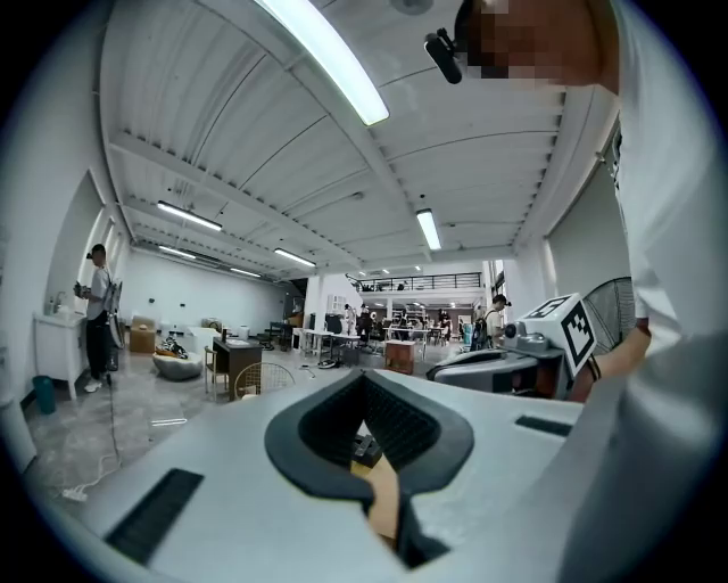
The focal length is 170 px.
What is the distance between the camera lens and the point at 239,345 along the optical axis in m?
1.91

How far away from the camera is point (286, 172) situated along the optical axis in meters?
1.78

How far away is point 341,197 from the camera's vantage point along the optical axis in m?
2.28

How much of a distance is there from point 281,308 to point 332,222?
4345 millimetres

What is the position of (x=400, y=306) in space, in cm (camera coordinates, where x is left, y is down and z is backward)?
(-130.5, 71.9, -564.5)

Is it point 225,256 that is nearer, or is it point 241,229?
point 241,229

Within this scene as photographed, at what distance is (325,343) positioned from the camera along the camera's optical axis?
5.26m

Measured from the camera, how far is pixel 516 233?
2.61 meters

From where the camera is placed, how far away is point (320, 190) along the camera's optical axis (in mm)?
2144

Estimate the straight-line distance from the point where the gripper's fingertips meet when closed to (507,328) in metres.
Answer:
0.19

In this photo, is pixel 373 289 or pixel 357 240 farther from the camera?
pixel 373 289

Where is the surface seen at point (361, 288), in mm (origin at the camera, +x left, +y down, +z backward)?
(39, 102, -5722)

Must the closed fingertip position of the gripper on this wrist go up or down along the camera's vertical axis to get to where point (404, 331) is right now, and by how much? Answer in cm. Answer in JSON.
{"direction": "down", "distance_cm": 122.5}

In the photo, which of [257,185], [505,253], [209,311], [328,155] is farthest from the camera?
[209,311]

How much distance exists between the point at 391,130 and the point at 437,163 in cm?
64.2

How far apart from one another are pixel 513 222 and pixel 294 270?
5715 millimetres

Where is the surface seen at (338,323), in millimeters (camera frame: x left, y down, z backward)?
(711, 1142, -4965)

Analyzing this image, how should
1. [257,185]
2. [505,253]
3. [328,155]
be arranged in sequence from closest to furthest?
[328,155], [257,185], [505,253]

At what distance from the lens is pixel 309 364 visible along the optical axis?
13.063 ft

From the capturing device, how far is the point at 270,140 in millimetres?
1305

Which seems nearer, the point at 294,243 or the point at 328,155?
the point at 328,155

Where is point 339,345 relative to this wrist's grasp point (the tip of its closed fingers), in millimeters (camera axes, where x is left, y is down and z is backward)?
(687, 1740, -4792)

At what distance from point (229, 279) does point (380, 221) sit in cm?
512.0

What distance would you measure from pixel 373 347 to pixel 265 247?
4232 millimetres

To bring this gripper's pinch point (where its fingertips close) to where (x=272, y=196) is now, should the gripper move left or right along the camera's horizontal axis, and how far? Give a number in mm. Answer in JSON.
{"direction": "left", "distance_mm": 1359}

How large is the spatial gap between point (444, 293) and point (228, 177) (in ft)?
18.98

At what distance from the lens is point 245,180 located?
182.5 cm
